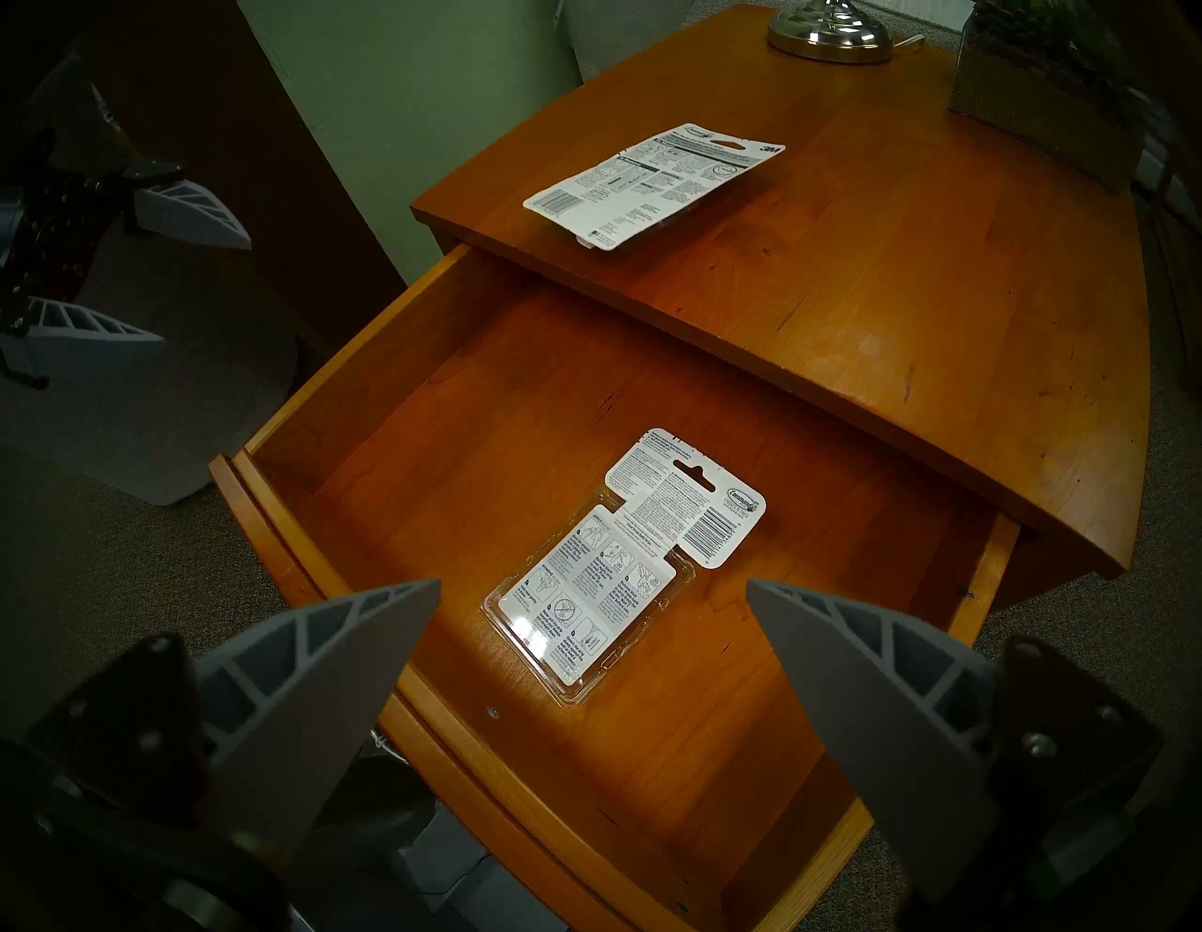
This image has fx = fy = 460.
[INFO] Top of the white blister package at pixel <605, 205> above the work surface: 3.1 cm.
